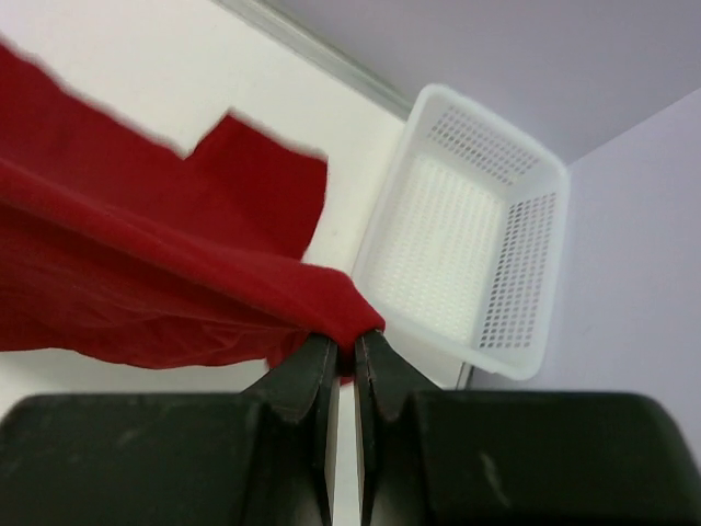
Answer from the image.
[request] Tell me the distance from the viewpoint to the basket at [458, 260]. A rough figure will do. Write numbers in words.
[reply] Sixty-five centimetres
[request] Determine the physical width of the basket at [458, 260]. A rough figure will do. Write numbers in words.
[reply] Twenty-six centimetres
